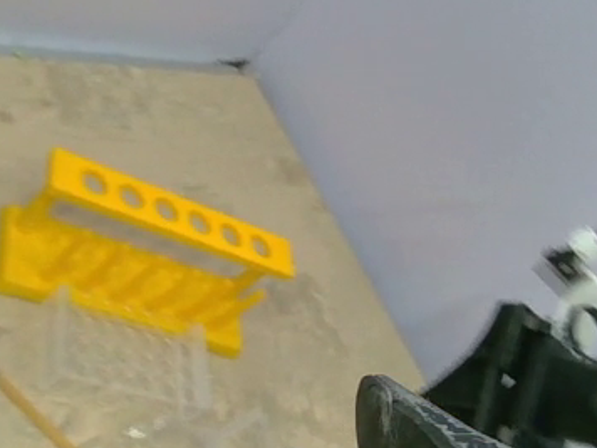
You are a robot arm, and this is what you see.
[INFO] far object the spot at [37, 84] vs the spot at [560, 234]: spot at [560, 234]
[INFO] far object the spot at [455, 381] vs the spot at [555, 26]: spot at [555, 26]
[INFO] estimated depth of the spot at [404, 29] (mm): 860
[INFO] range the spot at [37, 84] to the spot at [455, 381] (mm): 459
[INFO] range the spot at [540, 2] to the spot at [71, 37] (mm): 477
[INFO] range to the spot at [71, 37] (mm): 737
